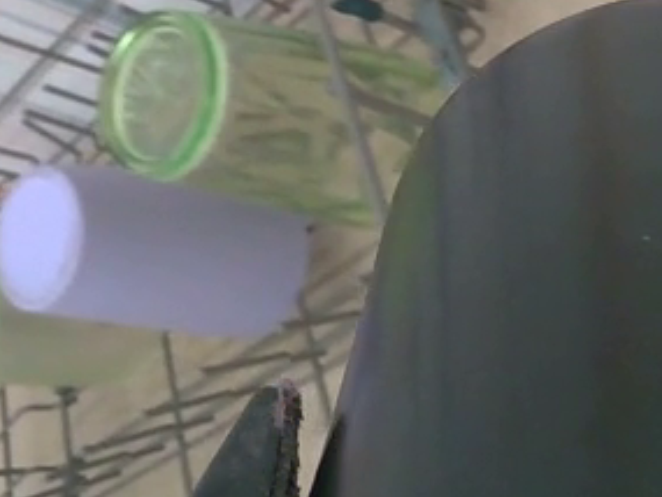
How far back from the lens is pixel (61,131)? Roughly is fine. approximately 73 cm
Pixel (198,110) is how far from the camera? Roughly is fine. approximately 31 cm
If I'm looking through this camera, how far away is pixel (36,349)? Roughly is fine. approximately 46 cm
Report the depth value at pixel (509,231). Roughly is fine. approximately 8 cm
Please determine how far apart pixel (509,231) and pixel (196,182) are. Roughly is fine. approximately 25 cm
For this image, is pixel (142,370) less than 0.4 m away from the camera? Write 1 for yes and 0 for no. 0
